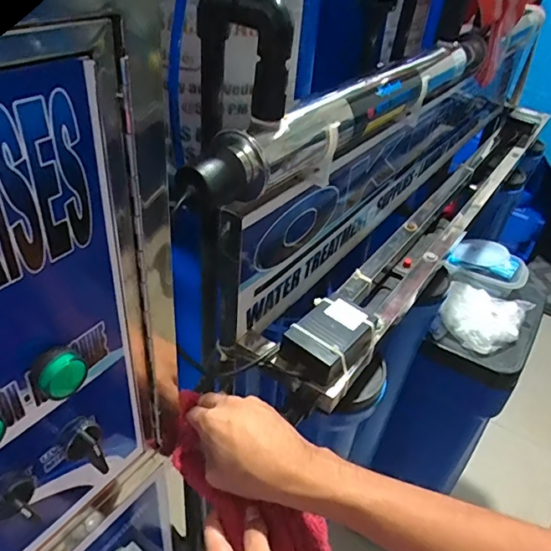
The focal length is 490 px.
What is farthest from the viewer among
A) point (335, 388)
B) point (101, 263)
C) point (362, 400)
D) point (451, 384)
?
point (451, 384)

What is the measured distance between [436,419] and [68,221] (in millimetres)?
943

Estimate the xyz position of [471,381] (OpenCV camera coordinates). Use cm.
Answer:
(37.1, 20.1, 93.3)

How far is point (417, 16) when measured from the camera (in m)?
0.813

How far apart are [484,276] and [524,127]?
21.19 inches

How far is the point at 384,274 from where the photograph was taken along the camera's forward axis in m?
0.709

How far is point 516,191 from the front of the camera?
3.934 ft

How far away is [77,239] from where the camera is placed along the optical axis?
263mm

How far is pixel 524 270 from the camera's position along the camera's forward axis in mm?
1038

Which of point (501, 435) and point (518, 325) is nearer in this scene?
point (518, 325)

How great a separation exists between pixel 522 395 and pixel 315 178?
1.761m

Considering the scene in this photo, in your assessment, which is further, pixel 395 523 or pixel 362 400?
pixel 362 400

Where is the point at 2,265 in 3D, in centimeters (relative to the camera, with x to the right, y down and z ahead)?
(-12.8, -0.5, 23.1)

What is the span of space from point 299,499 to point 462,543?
0.118 metres

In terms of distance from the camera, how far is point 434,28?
3.057 feet

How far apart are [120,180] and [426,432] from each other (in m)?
0.953

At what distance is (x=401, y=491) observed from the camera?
372mm

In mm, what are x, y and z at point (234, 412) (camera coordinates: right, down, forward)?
(-36, 118, 424)

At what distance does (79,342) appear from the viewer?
0.979 ft

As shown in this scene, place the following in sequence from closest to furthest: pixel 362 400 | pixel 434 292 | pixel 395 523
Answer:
pixel 395 523 < pixel 362 400 < pixel 434 292

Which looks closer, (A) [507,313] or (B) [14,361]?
(B) [14,361]

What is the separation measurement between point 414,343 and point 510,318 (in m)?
0.272

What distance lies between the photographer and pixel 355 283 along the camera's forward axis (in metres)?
0.633
